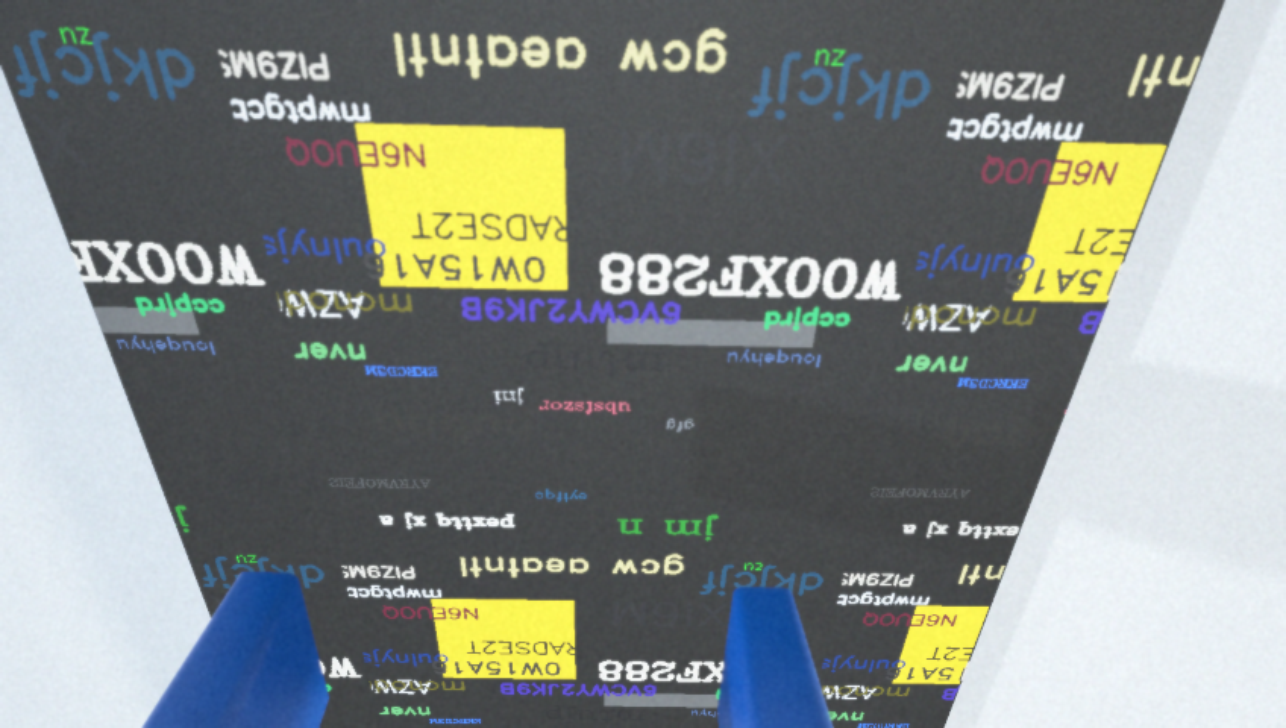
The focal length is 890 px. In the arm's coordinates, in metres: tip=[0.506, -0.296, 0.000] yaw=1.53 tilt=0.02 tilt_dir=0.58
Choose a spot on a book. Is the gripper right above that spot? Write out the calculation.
Book: at (604, 317)
Where the gripper would land: (554, 380)
Offset right in the image ≈ 0.008 m
Offset up in the image ≈ 0.010 m
Image right, in the arm's axes = (cos(yaw), sin(yaw)) = (cos(1.53), sin(1.53)) = (0.041, 0.999)
Image up, in the arm's axes = (-sin(yaw), cos(yaw)) = (-0.999, 0.041)
Move = offset right × image right + offset up × image up = 0.008 × (0.041, 0.999) + 0.010 × (-0.999, 0.041) = (-0.010, 0.008) m
Target = tip + move = (0.506, -0.296) + (-0.010, 0.008) = (0.496, -0.288) m
Distance to move = √((-0.010)² + 0.008²) = 0.013 m
Lined up (within 0.02 m)? 0.013 < 0.02, so yes
